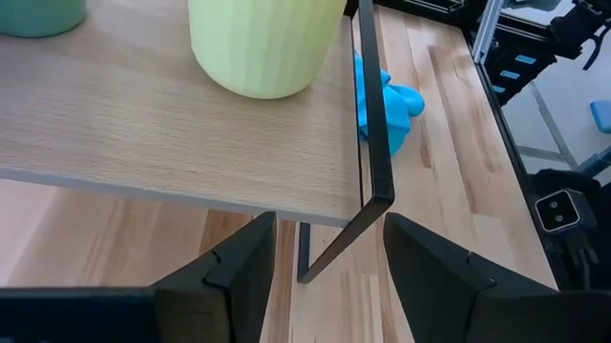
What's the approach distance from the fingertips to the green cup in centimetres? A rough figure will do. -> 9
Where do I need to move, side to side and up and down, to be pointing at the green cup in centimetres? A rough figure will do. -> left 16, up 8
